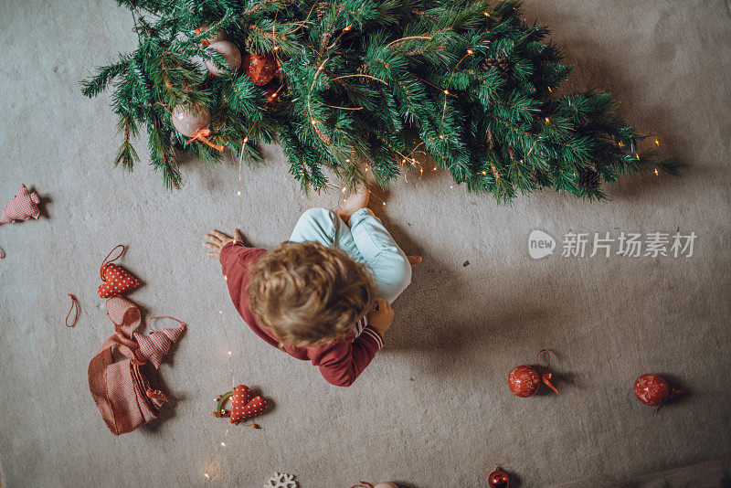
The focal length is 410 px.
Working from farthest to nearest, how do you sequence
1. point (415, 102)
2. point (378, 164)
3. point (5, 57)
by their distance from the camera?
point (5, 57)
point (378, 164)
point (415, 102)

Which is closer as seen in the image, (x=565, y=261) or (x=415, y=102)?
(x=415, y=102)

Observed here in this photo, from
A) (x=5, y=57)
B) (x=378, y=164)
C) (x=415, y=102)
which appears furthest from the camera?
(x=5, y=57)

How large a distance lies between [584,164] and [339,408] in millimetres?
977

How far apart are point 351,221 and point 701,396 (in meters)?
1.21

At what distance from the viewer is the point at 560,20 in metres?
1.27

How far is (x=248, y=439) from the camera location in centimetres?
125

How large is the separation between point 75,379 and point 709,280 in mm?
1989

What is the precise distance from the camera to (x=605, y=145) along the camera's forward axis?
41.8 inches

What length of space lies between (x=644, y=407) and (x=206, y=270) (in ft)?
4.64

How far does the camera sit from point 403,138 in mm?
1057

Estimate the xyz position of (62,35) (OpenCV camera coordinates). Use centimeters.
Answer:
(-94, -65, 126)

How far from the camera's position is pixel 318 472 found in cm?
125

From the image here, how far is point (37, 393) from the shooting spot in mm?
1260

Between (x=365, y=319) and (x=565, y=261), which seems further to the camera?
(x=565, y=261)

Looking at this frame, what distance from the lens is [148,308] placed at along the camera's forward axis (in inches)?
49.3

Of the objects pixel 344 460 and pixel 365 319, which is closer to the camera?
pixel 365 319

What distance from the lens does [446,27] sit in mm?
863

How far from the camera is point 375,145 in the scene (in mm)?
1062

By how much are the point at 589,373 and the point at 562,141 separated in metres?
0.73

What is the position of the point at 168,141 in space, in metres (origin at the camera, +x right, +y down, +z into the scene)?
(-0.51, -0.27, 1.06)

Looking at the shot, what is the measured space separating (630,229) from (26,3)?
201 cm

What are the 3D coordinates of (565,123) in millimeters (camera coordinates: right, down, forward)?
(474, -285, 963)
